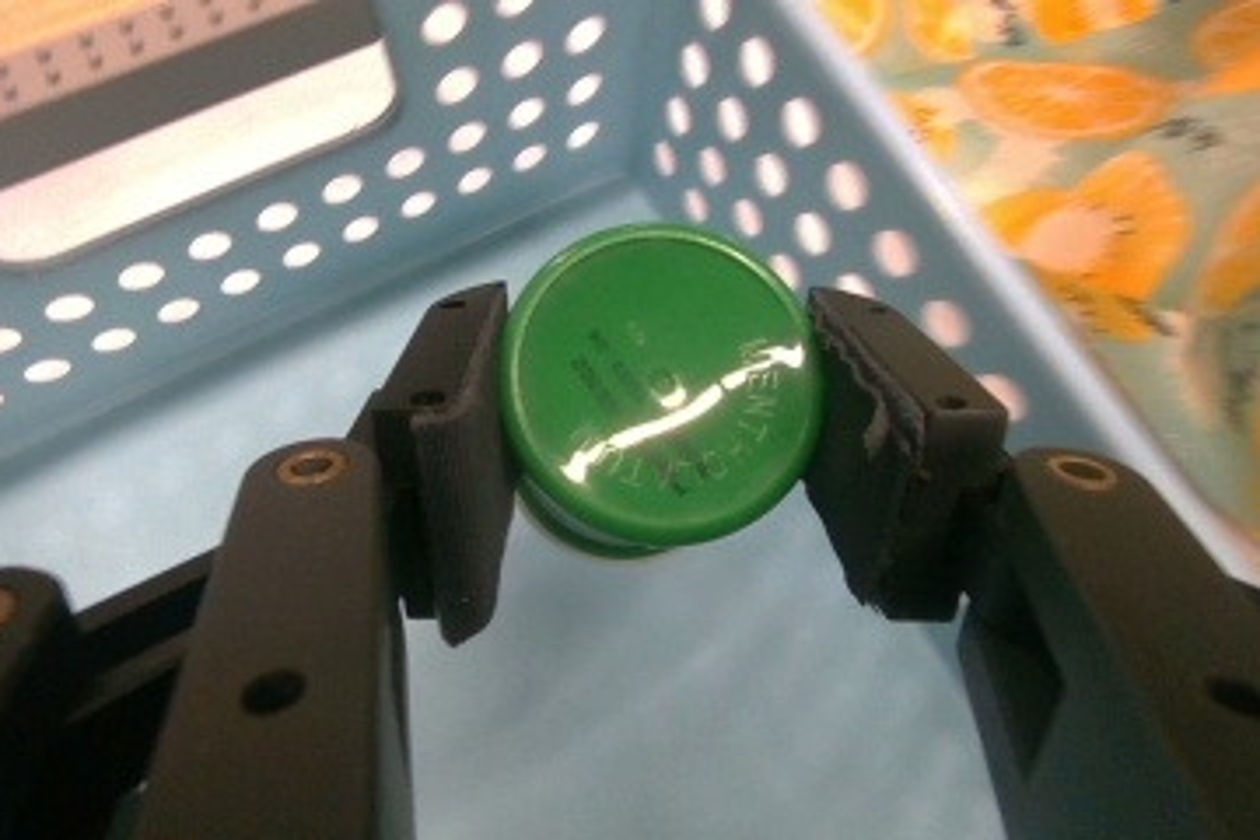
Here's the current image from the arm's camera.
What's the green-capped bottle at (659, 404)'s width?
about 3.4 cm
Estimate depth: the green-capped bottle at (659, 404).
about 8.2 cm
